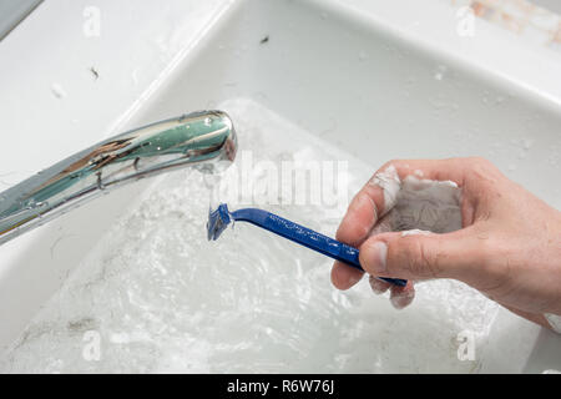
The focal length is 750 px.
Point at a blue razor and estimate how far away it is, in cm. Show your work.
Pixel: (289, 233)
Opposite edges: (210, 211), (407, 281)
Apparent size = √((407 - 210)² + (281 - 211)²) = 209 px
Real size ≈ 11.0 cm
Depth = focal length × real size / apparent size = 750 × 11.0 / 209 = 39.5 cm
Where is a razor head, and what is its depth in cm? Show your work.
Pixel: (217, 221)
Opposite edges: (210, 240), (225, 203)
Apparent size = √((225 - 210)² + (240 - 203)²) = 40 px
Real size ≈ 2.1 cm
Depth = focal length × real size / apparent size = 750 × 2.1 / 40 = 39.4 cm
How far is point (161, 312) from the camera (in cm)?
45.9
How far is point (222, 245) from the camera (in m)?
0.486
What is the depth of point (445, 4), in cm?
49.2
